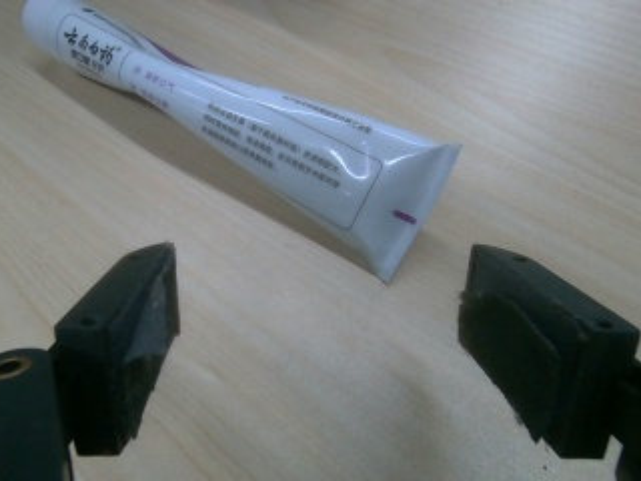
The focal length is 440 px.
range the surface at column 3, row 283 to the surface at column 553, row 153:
21.2 cm
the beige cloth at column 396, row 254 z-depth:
Not in view
